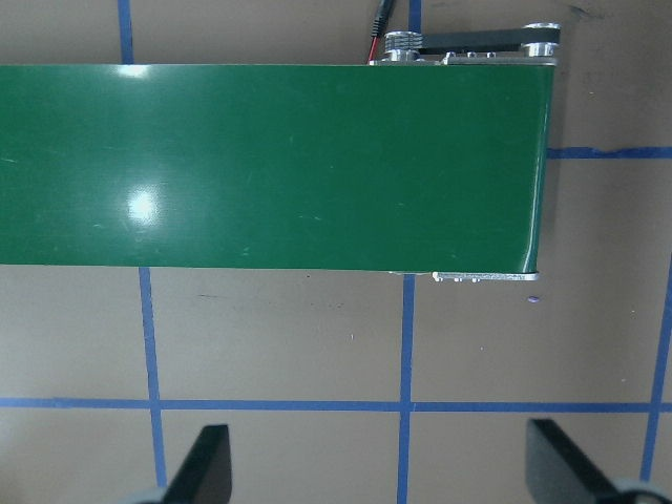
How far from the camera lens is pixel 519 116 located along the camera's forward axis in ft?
1.141

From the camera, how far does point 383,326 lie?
1.507ft

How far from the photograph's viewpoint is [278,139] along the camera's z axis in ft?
1.174

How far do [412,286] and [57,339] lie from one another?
345 mm

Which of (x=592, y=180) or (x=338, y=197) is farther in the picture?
(x=592, y=180)

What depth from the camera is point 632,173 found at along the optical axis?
424 mm

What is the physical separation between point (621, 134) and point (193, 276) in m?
0.400

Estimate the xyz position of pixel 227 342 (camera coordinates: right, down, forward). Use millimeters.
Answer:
(-108, 88, 466)

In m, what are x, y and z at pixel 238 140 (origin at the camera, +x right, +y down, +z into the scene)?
(-0.075, -0.082, 0.359)

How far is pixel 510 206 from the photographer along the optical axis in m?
0.361

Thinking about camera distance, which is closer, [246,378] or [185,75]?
[185,75]

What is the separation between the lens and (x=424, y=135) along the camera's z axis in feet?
1.160

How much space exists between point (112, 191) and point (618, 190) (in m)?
0.423

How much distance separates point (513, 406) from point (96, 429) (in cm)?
41.8

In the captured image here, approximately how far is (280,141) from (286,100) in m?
0.029

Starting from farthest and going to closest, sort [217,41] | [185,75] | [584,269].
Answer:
[584,269]
[217,41]
[185,75]

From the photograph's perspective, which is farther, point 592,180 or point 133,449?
point 133,449

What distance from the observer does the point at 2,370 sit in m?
0.478

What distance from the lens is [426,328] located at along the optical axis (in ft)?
1.505

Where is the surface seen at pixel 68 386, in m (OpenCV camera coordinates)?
(-0.269, 0.135, 0.480)

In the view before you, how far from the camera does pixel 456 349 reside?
18.22 inches

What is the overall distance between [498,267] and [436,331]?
11.5cm

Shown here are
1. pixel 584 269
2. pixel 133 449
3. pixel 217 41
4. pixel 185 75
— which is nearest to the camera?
pixel 185 75
